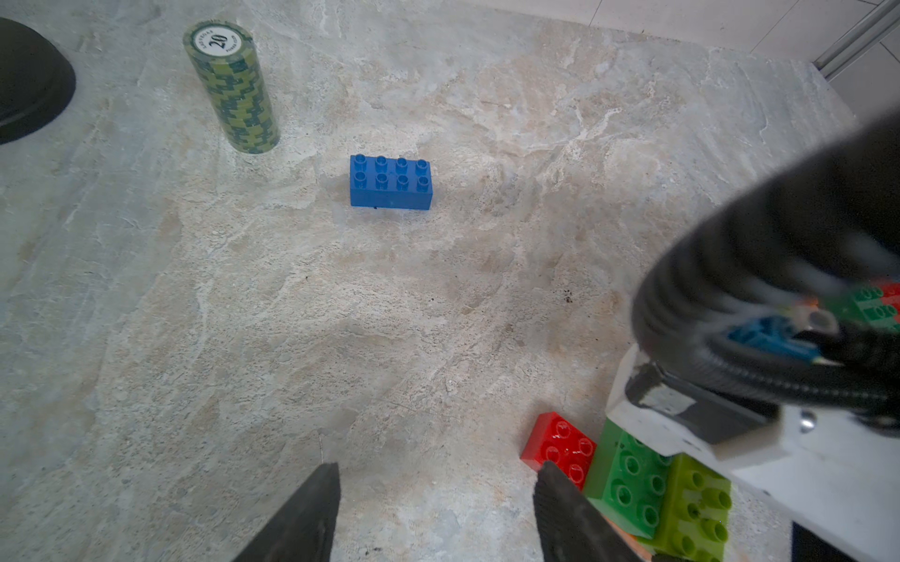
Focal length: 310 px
To focus on the blue brick seen at (389, 184) instead of the green brick seen at (626, 475), should a photographer set the lens nearer or farther?
Answer: farther
To wedge a folded napkin into the gap between the green brick seen at (626, 475) and the blue brick seen at (389, 184), which side of the green brick seen at (626, 475) should it go against, from the camera's view: left or right?
Answer: left
If the green brick seen at (626, 475) and the blue brick seen at (389, 184) traded places, would the blue brick seen at (389, 184) then be on the left or right of the green brick seen at (626, 475) in the photo?
Answer: right
